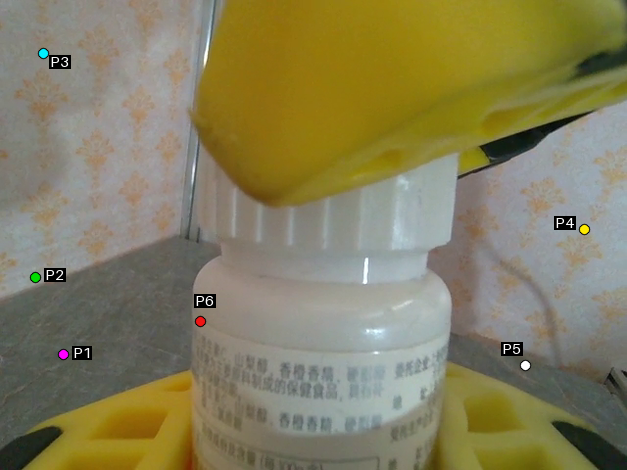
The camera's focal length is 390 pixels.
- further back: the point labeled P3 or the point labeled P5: the point labeled P5
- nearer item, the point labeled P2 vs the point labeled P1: the point labeled P1
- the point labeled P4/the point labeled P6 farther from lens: the point labeled P4
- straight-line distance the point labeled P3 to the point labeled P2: 0.258 m
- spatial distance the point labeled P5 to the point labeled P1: 0.561 m
